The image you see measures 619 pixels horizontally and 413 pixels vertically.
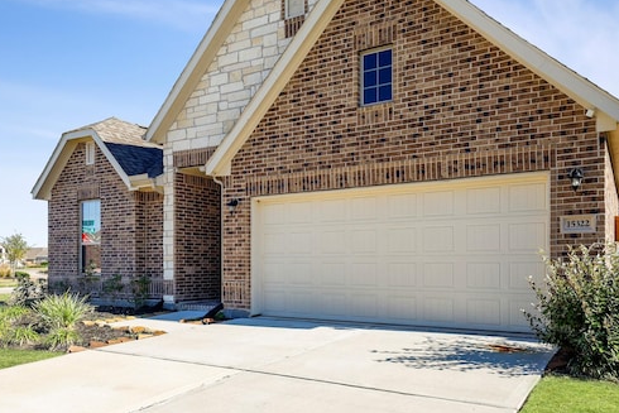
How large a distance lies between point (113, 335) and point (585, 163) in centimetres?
835

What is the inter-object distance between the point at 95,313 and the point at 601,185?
1045 cm

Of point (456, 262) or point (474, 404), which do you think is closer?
point (474, 404)

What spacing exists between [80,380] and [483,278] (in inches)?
258

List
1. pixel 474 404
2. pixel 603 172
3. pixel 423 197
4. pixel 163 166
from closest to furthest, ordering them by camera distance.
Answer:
1. pixel 474 404
2. pixel 603 172
3. pixel 423 197
4. pixel 163 166

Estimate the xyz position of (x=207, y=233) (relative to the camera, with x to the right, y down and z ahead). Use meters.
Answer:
(-2.78, 0.72, 14.62)

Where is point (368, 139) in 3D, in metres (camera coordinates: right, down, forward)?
(1.12, -1.29, 10.42)

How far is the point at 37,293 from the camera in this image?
14741 mm

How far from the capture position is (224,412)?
16.7ft

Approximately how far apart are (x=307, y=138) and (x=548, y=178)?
4642 mm

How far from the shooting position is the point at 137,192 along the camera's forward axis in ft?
49.1

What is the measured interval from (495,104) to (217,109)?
22.6 ft

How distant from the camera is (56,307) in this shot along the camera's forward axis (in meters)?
9.33

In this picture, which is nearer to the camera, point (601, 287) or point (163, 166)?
point (601, 287)

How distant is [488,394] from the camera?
5504mm

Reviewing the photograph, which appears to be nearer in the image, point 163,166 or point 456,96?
point 456,96

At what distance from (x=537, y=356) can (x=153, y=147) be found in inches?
548

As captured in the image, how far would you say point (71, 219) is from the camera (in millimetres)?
16576

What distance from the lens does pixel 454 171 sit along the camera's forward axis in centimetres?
950

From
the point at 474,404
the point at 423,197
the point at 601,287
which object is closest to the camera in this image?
the point at 474,404

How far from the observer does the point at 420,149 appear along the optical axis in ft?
32.3

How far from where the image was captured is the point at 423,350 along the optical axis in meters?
7.76

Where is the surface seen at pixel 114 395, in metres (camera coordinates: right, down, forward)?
(-2.08, 2.02, 5.69)
